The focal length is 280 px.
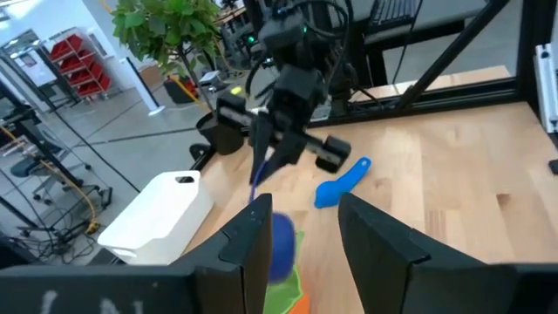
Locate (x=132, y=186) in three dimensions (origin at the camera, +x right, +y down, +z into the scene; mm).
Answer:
(-1403, 251, 2656)

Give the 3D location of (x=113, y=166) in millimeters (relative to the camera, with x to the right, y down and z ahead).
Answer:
(-2080, 80, 3482)

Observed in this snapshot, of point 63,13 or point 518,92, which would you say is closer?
point 518,92

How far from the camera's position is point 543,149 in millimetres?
433

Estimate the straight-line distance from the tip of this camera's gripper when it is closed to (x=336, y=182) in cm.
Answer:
41.3

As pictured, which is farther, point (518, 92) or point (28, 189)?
point (28, 189)

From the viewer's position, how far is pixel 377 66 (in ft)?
3.46

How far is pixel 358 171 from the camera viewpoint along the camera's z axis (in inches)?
20.57

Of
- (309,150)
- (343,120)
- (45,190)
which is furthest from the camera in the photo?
(45,190)

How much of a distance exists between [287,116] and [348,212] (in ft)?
0.88

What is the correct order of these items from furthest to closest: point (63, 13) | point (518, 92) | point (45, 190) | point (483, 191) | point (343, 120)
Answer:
1. point (63, 13)
2. point (45, 190)
3. point (343, 120)
4. point (518, 92)
5. point (483, 191)

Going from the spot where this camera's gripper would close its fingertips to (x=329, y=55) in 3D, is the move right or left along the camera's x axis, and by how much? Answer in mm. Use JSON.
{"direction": "right", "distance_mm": 62}

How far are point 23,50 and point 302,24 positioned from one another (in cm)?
668.9

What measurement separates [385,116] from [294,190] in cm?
28.6

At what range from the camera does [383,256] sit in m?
0.07

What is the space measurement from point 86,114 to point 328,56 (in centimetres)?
650.2

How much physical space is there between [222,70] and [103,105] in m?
2.79

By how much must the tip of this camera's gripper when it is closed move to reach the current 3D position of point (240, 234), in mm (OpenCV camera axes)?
(-20, 0, -38)

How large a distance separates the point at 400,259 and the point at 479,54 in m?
3.15

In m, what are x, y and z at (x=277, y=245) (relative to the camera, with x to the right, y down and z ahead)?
(-0.003, 0.079, 0.259)

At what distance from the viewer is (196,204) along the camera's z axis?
1.844ft

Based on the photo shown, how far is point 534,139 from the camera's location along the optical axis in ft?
1.49

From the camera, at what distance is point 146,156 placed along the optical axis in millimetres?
3399

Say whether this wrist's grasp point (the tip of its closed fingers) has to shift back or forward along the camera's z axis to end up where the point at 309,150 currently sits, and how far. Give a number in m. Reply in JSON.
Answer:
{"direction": "forward", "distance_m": 0.255}

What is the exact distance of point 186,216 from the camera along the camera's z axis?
0.53 meters

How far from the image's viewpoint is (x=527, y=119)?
1.622 feet

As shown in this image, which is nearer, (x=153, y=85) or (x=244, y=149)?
(x=244, y=149)
